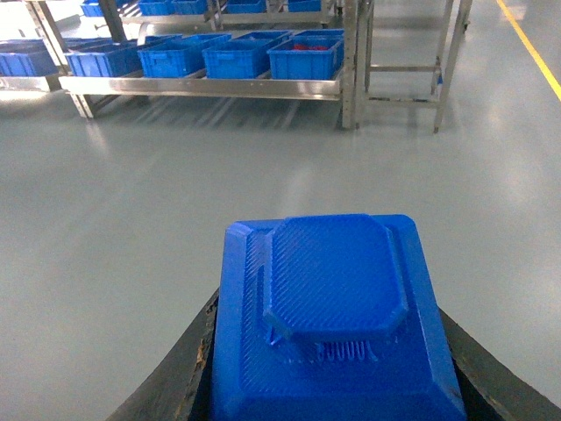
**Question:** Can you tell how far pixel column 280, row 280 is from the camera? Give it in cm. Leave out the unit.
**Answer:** 6.7

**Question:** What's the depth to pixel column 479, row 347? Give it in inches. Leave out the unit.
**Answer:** 3.0

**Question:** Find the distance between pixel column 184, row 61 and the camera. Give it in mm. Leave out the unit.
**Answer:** 2101

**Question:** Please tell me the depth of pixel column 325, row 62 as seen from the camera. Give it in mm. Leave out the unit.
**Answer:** 1835

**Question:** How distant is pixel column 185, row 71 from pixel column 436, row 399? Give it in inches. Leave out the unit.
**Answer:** 92.7

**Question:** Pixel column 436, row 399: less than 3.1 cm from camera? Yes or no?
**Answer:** no

